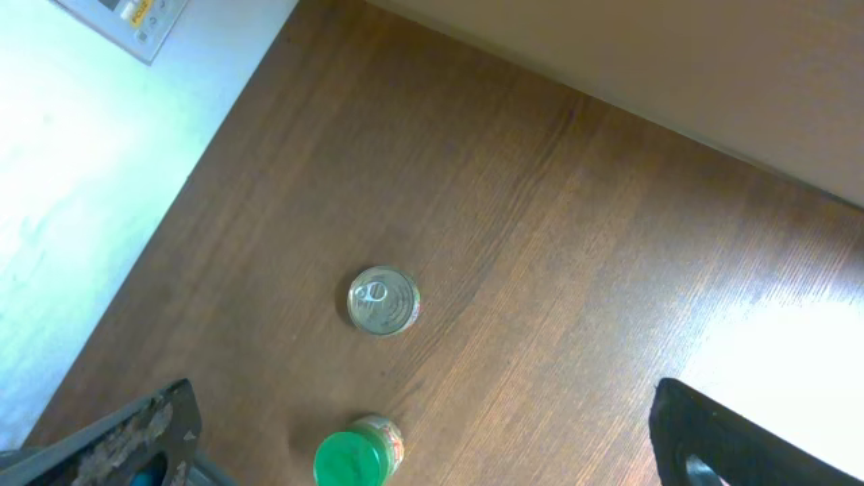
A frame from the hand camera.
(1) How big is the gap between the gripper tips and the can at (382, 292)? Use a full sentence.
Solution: From the end effector fingertips to the can at (382, 292) it is 0.385 metres.
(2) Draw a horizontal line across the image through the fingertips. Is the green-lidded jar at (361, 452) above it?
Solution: No.
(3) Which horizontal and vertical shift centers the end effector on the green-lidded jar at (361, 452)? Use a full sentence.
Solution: Getting the TCP in line with the green-lidded jar at (361, 452) takes 0.063 metres to the left and 0.270 metres down.
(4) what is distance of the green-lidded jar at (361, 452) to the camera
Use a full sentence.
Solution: The green-lidded jar at (361, 452) appears at a camera distance of 0.399 metres.
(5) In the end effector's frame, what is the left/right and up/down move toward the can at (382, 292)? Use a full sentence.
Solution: To line the gripper up with the can at (382, 292) in its own frame, it should move 0.051 metres to the left and 0.176 metres down.
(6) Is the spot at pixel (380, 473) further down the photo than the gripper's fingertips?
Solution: Yes.
